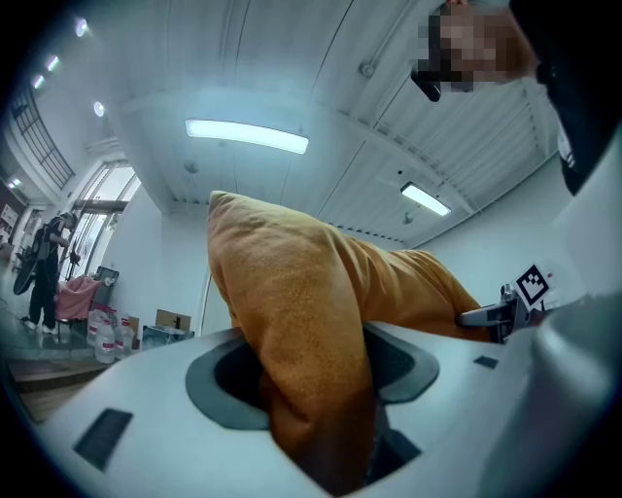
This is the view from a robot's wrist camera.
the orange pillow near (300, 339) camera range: 6.6 cm
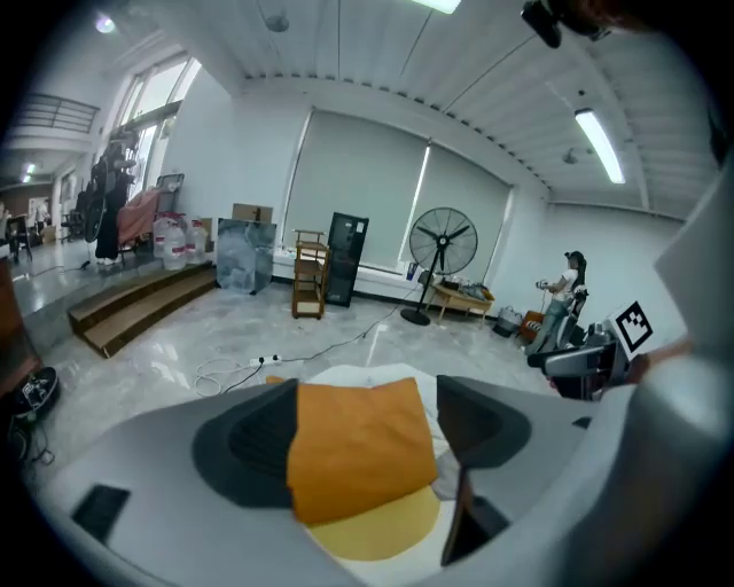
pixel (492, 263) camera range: 277.8 cm
